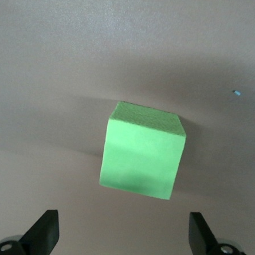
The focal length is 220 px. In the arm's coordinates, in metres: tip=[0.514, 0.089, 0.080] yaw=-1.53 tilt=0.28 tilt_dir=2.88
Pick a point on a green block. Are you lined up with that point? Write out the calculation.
Green block: pixel (142, 152)
Spot straight below the gripper: (135, 167)
Offset right in the picture ≈ 0.012 m
Offset up in the picture ≈ 0.046 m
Picture right, in the arm's axes = (cos(yaw), sin(yaw)) = (cos(-1.53), sin(-1.53)) = (0.041, -0.999)
Picture up, in the arm's axes = (-sin(yaw), cos(yaw)) = (0.999, 0.041)
Move = offset right × picture right + offset up × picture up = 0.012 × (0.041, -0.999) + 0.046 × (0.999, 0.041) = (0.046, -0.010) m
New position = tip + move = (0.514, 0.089) + (0.046, -0.010) = (0.560, 0.079) m
Distance to move = √(0.046² + (-0.010)²) = 0.047 m
Lined up (within 0.02 m)? 0.047 ≥ 0.02, so no
